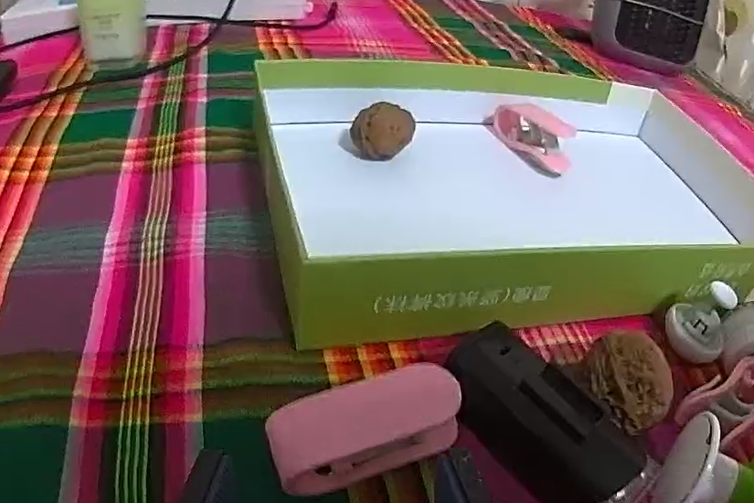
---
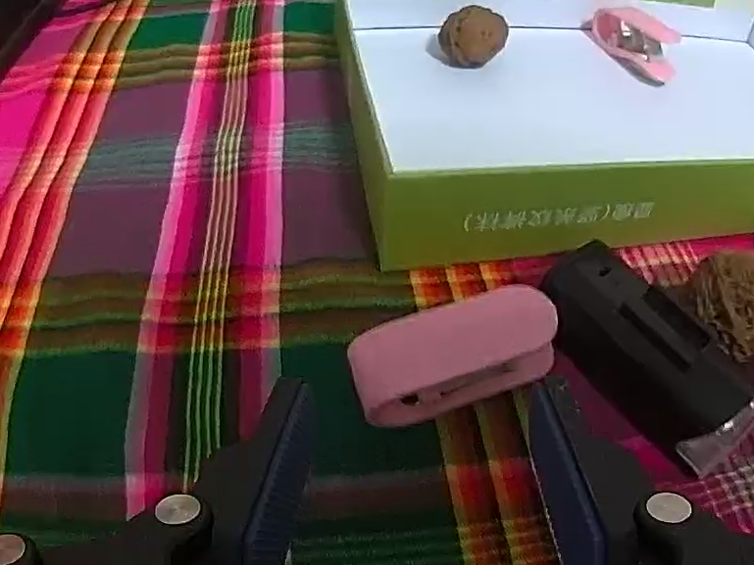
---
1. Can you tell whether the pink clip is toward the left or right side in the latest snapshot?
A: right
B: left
A: right
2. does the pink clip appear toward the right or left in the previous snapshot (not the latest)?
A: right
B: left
A: right
